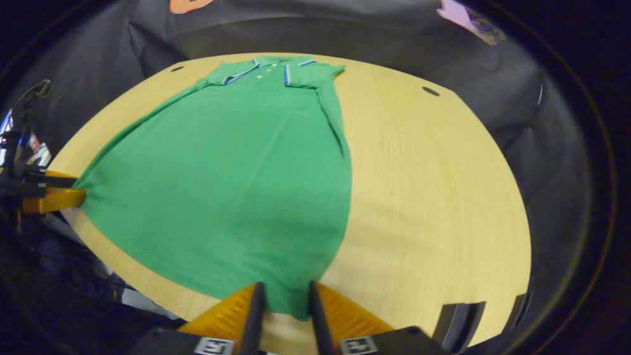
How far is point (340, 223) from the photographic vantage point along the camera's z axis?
0.166m

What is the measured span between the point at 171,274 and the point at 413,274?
206 mm

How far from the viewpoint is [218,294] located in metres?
0.113

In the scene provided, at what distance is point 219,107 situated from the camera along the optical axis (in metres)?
0.283

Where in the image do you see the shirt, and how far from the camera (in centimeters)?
(234, 184), 18.3 centimeters

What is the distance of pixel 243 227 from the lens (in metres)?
0.154

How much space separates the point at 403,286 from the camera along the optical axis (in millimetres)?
132

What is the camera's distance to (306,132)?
247 millimetres

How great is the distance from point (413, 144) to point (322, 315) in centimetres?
25.9

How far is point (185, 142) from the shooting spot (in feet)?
0.725

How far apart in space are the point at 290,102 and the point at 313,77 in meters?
0.132

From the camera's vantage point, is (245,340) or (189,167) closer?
(245,340)

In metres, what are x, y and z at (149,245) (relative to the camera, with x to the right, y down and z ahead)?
(-0.150, 0.066, 0.127)

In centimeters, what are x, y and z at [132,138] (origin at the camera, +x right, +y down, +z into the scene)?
(-29.8, -9.0, 22.7)

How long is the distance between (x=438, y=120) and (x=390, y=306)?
37.0 centimetres

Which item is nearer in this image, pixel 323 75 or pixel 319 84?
pixel 319 84

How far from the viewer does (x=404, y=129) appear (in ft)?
0.922

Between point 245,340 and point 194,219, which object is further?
point 194,219
